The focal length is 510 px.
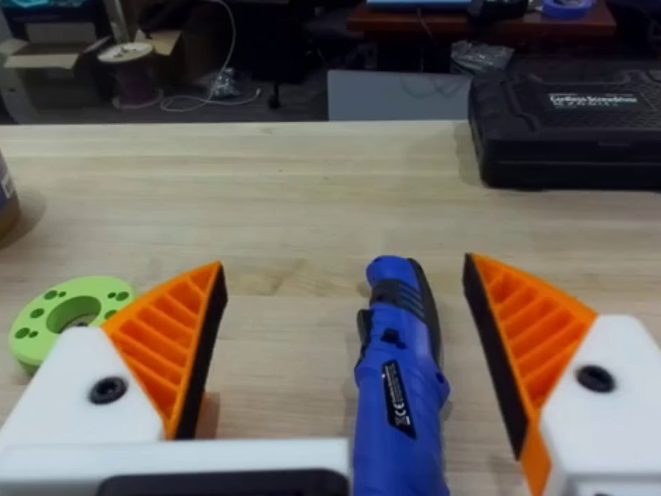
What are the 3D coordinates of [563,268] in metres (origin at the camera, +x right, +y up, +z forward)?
(0.189, -0.016, 0.413)

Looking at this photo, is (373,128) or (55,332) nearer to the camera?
(55,332)

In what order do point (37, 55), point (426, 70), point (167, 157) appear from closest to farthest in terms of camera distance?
1. point (167, 157)
2. point (426, 70)
3. point (37, 55)

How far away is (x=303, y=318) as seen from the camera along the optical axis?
0.387m

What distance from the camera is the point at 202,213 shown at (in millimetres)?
501

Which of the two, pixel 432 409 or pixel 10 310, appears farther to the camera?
pixel 10 310

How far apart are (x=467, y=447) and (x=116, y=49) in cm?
321.8

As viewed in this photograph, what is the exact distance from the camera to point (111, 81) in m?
3.050

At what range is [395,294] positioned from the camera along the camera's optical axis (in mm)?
348

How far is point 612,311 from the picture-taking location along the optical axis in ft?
1.227

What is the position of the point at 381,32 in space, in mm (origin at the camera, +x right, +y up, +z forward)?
(138, 579, 1365)

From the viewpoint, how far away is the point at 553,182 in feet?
1.617

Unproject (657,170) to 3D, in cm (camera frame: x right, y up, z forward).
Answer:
(30.5, 7.3, 47.2)

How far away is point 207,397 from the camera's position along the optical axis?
338 millimetres

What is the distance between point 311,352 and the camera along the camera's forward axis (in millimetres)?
362

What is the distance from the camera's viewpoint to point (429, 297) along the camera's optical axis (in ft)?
1.176

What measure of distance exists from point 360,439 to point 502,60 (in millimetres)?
1290

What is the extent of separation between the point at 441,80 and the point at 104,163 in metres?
1.098

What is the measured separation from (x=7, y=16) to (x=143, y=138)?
10.517 feet

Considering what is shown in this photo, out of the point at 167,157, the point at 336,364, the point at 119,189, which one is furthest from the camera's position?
the point at 167,157

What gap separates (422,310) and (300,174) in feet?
0.854

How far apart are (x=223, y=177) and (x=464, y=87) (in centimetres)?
108.5

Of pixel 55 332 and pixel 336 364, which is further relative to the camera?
pixel 55 332
